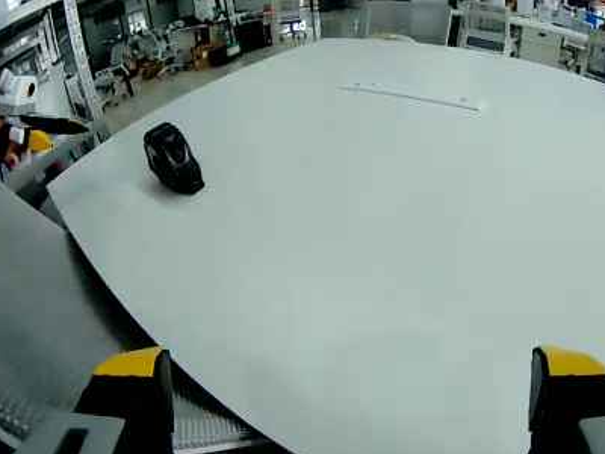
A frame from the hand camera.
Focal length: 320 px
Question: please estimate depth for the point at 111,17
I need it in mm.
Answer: 4366 millimeters.

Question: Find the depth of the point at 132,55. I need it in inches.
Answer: 172.0 inches.

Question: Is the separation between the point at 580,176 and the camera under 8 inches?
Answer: No.

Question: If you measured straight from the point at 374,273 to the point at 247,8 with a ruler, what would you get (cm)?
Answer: 624.5 centimeters.

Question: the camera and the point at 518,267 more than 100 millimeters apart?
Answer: Yes.

